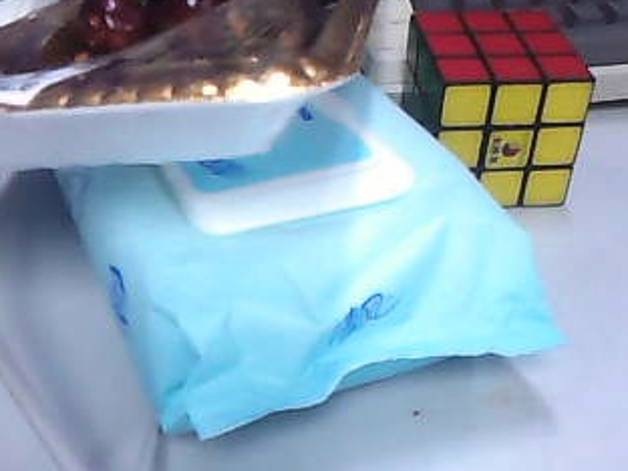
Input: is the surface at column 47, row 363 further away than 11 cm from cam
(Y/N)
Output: Y
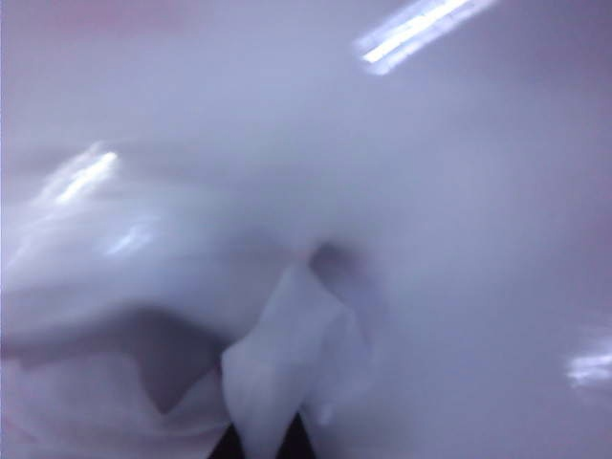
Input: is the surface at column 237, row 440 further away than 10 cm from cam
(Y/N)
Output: N
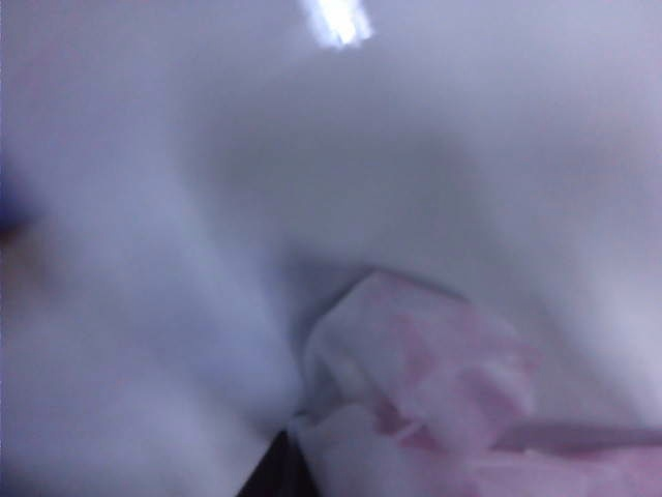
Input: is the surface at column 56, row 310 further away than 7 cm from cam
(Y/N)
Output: Y
